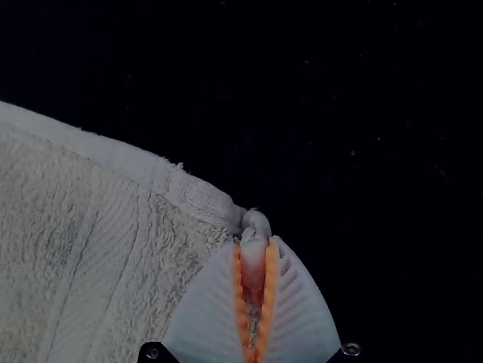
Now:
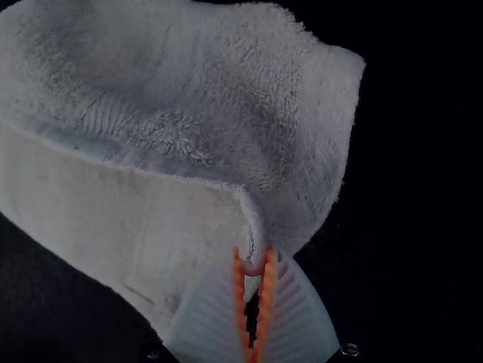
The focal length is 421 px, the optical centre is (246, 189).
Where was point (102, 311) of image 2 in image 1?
out of view
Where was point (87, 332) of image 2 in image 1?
out of view
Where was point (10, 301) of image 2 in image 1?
out of view
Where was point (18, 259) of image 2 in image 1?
out of view
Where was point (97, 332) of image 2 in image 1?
out of view
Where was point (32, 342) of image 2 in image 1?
out of view
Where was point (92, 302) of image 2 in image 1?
out of view
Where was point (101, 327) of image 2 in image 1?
out of view
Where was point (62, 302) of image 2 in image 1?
out of view
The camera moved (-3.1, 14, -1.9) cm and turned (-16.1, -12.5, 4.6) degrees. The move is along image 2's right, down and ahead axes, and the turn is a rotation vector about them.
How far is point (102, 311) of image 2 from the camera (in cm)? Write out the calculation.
Match in image 1: out of view, so can't triangulate
Depth by eye ≈ 23.4 cm
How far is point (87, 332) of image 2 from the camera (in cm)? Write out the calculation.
Match in image 1: out of view, so can't triangulate
Depth by eye ≈ 24.5 cm
